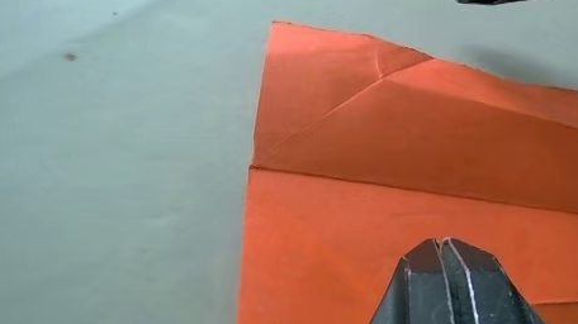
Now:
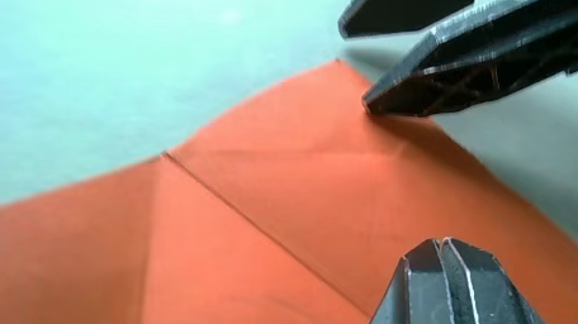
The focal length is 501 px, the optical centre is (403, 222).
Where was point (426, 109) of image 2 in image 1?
moved
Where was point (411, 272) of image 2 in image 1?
on the gripper
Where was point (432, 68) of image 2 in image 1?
moved
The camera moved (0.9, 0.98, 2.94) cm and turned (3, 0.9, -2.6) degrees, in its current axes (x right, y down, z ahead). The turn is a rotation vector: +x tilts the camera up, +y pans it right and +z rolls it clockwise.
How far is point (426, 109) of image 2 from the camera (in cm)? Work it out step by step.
Same point in image 1: it moved, so can't triangulate
Estimated depth ~ 15.9 cm
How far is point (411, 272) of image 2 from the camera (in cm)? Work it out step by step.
Same point in image 1: it moves with the camera, so can't triangulate
Estimated depth ~ 7.4 cm
